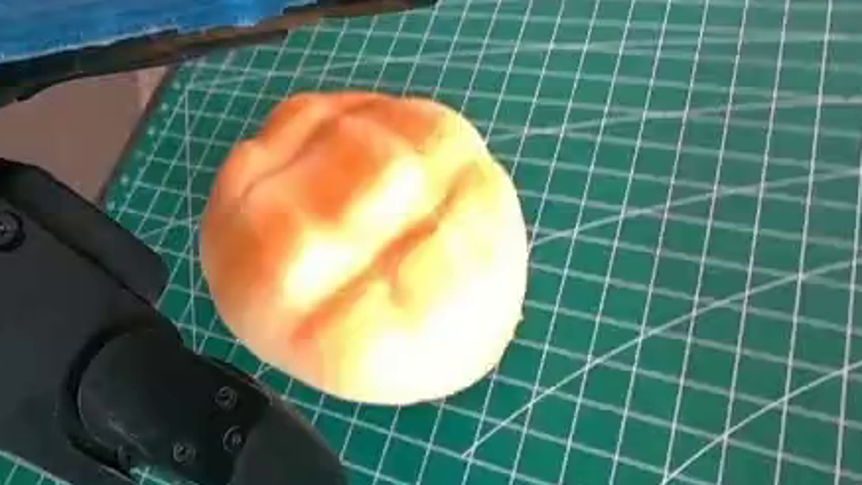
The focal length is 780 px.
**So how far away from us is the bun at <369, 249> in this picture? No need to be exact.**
I'd say 0.16 m.

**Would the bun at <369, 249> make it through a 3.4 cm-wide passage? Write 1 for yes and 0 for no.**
0

